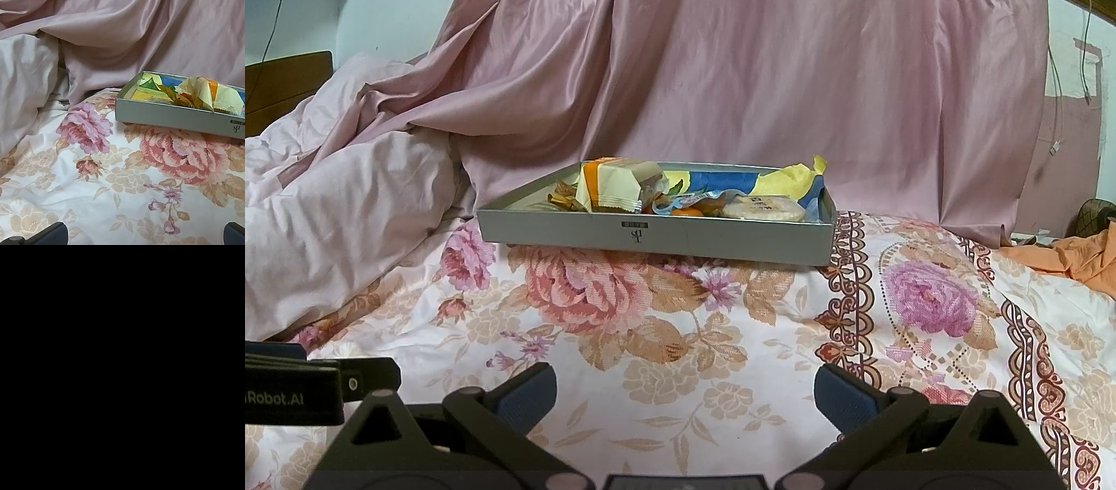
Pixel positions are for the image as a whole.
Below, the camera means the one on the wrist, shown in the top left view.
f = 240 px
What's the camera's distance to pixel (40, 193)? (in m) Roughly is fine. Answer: Roughly 0.31m.
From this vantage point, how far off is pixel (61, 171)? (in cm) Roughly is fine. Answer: About 35cm from the camera.
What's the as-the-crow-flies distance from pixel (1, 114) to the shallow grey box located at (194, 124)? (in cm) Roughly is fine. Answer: Roughly 29cm.
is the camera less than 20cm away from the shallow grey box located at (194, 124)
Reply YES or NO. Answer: NO
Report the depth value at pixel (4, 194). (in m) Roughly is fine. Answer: Somewhere near 0.28m.
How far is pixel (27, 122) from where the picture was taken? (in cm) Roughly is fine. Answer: I'd say 40cm.
